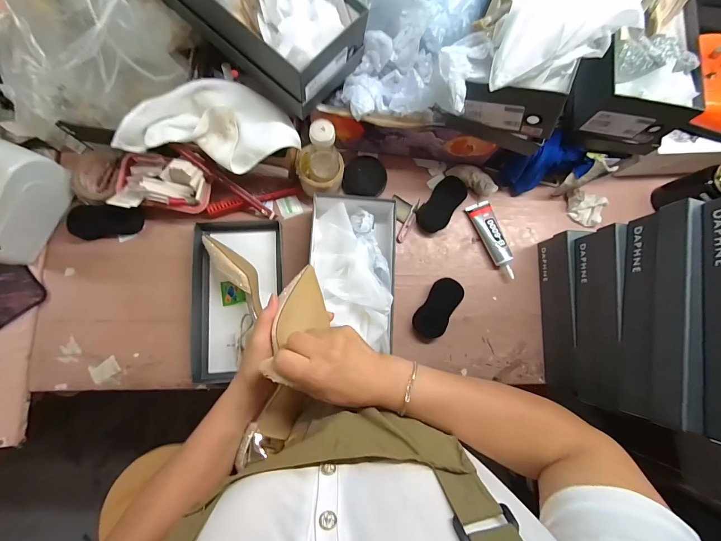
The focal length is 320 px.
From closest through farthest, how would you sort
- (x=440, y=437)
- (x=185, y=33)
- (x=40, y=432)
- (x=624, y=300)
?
(x=440, y=437) < (x=624, y=300) < (x=185, y=33) < (x=40, y=432)

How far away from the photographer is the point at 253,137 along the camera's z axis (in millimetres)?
532

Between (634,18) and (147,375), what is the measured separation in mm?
917

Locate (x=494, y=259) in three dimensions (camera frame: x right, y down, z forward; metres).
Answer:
(0.282, -0.024, 0.674)

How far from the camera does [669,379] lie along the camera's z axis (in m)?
0.405

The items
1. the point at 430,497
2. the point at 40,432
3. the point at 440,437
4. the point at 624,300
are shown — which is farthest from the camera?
the point at 40,432

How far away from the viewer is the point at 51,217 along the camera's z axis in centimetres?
59.5

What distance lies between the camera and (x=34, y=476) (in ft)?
3.726

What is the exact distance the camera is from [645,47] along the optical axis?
0.508m

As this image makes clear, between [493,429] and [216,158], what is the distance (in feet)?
1.842

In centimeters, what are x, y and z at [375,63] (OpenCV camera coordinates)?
(2.7, -36.9, 57.2)

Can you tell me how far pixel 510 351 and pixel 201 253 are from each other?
648 millimetres

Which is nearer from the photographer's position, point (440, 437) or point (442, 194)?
point (440, 437)

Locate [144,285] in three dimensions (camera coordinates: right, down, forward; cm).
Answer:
(-43.0, 3.0, 64.0)

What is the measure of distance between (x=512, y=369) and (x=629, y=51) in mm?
587

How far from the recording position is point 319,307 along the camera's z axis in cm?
40.1

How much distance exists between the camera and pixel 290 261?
652mm

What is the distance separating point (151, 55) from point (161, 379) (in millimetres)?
553

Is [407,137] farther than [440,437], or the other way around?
[407,137]

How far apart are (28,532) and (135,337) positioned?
120.8cm

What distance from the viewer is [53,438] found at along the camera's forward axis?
1147mm

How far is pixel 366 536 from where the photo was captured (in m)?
0.205

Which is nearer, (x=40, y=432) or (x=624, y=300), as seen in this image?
(x=624, y=300)
